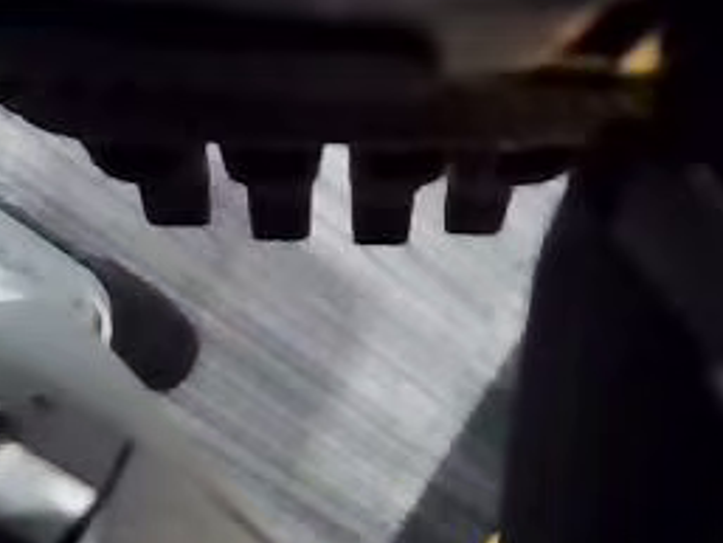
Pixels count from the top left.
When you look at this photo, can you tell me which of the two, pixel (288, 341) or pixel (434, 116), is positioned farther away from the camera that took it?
Pixel (288, 341)
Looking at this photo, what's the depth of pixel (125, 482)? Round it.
10 centimeters
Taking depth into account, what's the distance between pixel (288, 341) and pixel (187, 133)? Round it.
59 centimeters
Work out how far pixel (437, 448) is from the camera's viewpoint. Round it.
72 centimeters
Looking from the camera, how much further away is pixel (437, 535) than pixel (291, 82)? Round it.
66 centimeters
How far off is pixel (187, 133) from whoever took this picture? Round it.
8 centimeters
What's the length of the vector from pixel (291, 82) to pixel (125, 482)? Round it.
6 centimeters
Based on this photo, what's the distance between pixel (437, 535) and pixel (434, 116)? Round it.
70 centimeters
